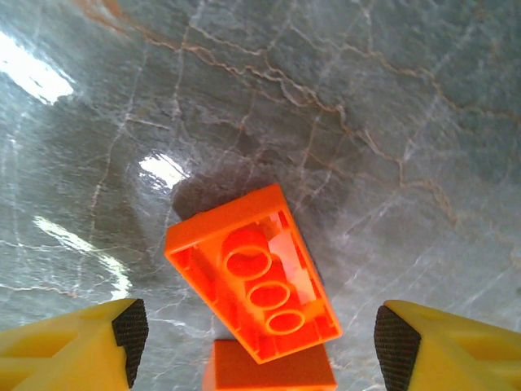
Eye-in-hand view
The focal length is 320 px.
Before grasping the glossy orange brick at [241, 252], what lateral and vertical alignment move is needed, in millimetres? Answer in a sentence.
The planar move that aligns the end effector with the glossy orange brick at [241, 252] is 6 mm left and 19 mm up.
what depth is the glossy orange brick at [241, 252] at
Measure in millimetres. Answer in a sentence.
Measured from the camera, the glossy orange brick at [241, 252] is 90 mm away.
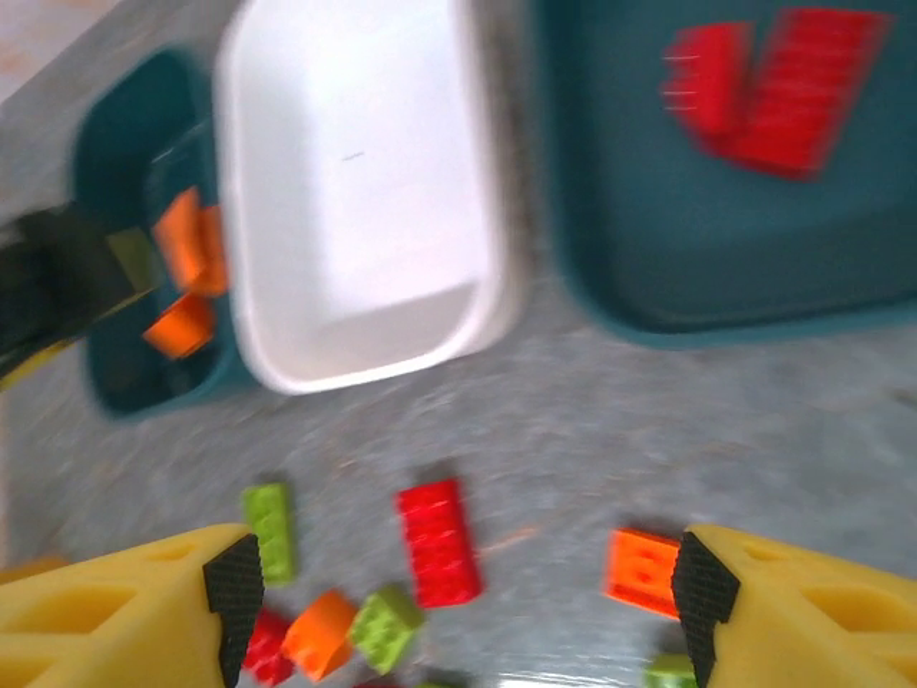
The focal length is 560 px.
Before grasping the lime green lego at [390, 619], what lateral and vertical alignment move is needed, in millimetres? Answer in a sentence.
The planar move that aligns the end effector with the lime green lego at [390, 619] is 42 mm left and 204 mm down.
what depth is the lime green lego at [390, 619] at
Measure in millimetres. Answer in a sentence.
Measured from the camera, the lime green lego at [390, 619] is 310 mm away.
